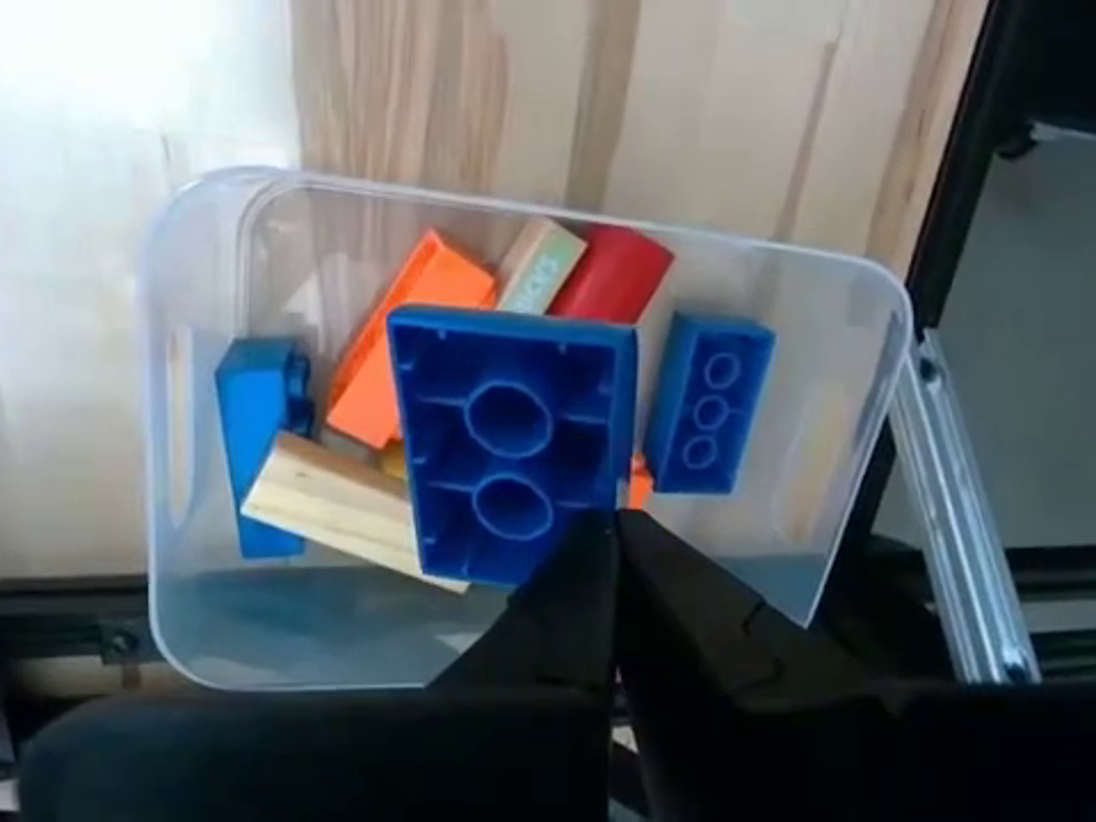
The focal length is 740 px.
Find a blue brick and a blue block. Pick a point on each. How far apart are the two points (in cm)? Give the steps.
Blue brick: at (266, 407), depth ≈ 21.8 cm
Blue block: at (718, 345), depth ≈ 26.2 cm
Gap across the image ≈ 14.6 cm
Depth gap = 26.2 - 21.8 = 4.4 cm
Distance = √(gap across the image² + depth gap²) = √(14.6² + 4.4²) = 15.2 cm
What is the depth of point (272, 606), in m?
0.263
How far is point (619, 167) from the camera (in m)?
0.245
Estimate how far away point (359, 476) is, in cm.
21.9
